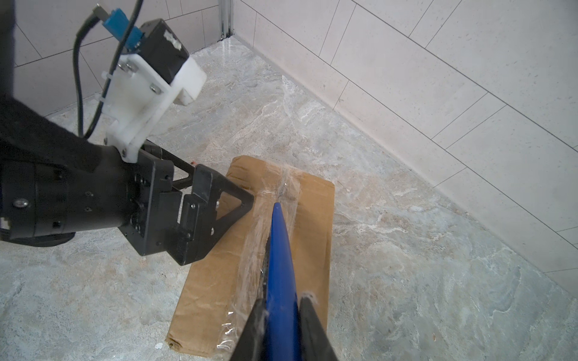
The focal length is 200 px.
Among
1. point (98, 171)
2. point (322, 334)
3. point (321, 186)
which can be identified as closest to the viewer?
point (322, 334)

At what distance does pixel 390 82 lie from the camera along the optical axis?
18.05 inches

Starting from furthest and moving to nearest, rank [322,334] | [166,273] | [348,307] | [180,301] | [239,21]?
[239,21]
[348,307]
[166,273]
[180,301]
[322,334]

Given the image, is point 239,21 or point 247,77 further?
point 239,21

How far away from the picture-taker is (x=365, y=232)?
0.414 metres

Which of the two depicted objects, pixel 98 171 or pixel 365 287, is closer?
pixel 98 171

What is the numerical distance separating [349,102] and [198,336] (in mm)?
569

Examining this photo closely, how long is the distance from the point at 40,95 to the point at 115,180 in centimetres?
48.1

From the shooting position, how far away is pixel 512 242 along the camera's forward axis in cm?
49.0

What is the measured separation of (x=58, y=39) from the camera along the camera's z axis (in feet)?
1.241

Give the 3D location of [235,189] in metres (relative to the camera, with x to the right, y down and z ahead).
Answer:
(-0.038, -0.004, 0.180)

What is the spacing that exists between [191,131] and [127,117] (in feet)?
0.966

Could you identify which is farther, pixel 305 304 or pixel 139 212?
pixel 139 212

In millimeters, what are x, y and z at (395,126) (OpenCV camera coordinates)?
(295, -160, 508)

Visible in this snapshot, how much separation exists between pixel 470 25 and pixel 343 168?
0.983ft

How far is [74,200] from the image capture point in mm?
118

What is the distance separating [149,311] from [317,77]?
0.602 meters

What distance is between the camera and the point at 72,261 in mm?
290

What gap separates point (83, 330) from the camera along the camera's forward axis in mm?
262

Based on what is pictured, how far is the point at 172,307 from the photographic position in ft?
0.960

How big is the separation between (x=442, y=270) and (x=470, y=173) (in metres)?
0.225

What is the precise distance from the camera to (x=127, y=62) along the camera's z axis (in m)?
0.135

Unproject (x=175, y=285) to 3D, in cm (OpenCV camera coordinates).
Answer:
(-15.4, 12.7, 30.5)
